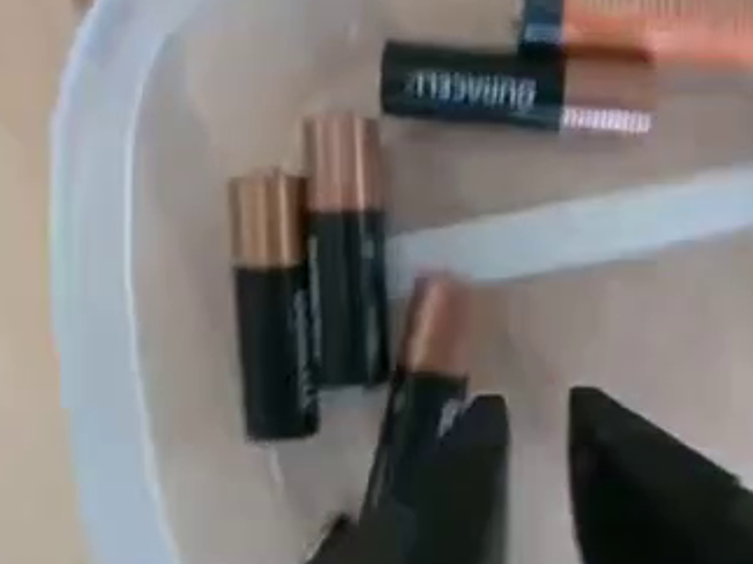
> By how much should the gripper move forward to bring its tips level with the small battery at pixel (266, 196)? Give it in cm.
around 4 cm
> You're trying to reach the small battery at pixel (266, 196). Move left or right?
left
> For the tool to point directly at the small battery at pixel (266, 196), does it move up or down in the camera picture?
up
